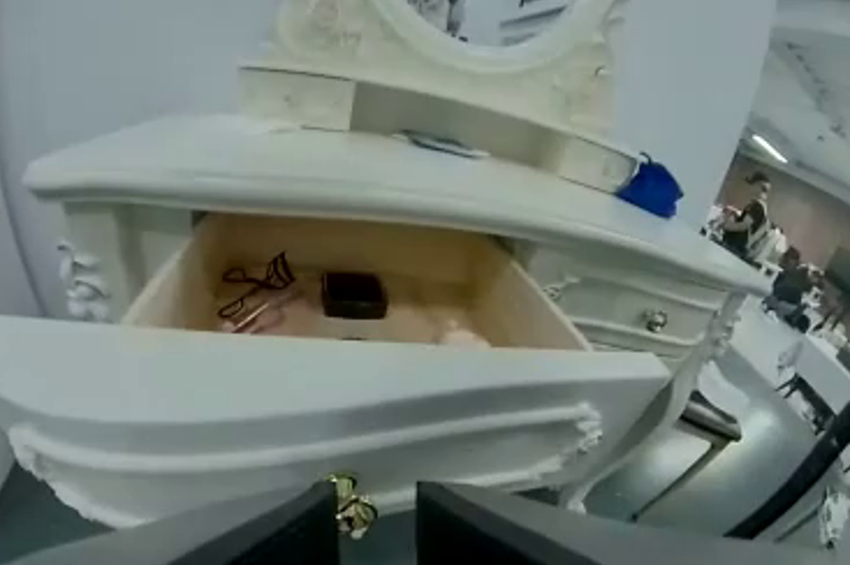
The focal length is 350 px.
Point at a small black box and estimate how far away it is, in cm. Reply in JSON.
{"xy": [353, 292], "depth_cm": 35.3}
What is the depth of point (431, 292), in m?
0.41
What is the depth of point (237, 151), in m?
0.30
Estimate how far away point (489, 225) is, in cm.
29.7
